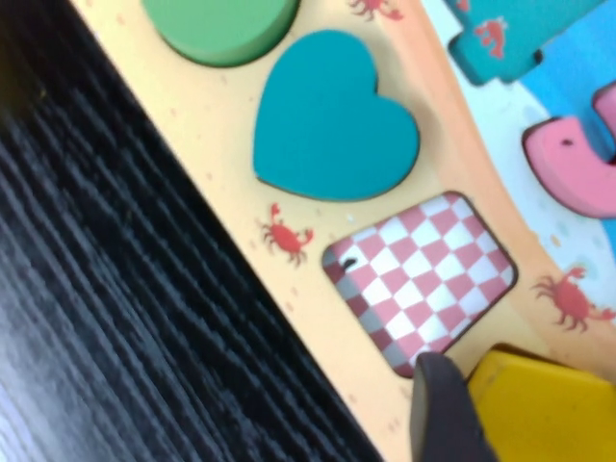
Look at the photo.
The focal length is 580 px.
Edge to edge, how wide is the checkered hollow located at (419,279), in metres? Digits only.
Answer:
0.035
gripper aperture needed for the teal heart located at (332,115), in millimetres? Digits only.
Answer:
34
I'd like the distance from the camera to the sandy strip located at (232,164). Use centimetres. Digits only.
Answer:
13.4
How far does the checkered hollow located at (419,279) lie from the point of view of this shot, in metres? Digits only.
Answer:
0.131
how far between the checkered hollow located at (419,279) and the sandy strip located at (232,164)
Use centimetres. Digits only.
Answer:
5.0
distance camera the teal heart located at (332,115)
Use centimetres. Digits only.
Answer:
12.8
